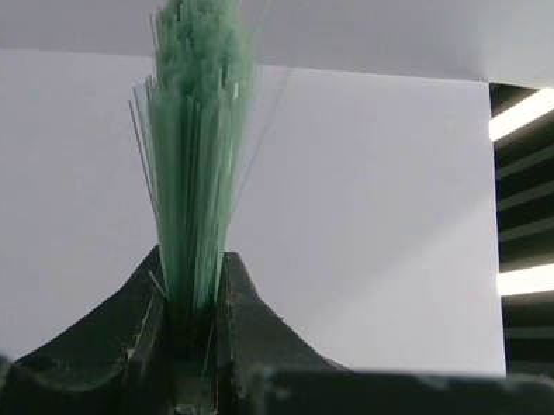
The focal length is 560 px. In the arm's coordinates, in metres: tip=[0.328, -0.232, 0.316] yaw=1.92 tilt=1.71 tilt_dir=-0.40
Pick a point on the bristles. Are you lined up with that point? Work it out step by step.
Bristles: at (198, 106)
Going straight down, the gripper lands: left of the image
Error right in the image: about 0.043 m
Error up in the image: about -0.037 m
Image right, in the arm's axes = (cos(yaw), sin(yaw)) = (cos(1.92), sin(1.92)) = (-0.342, 0.940)
Image up, in the arm's axes = (-sin(yaw), cos(yaw)) = (-0.940, -0.342)
Move = error right * image right + error up * image up = 0.043 * (-0.342, 0.940) + (-0.037) * (-0.940, -0.342) = (0.020, 0.053) m
Target = tip + move = (0.328, -0.232) + (0.020, 0.053) = (0.348, -0.179) m
Length of the move = sqrt(0.020^2 + 0.053^2) = 0.057 m
Lined up (within 0.02 m)? 0.057 >= 0.02, so no
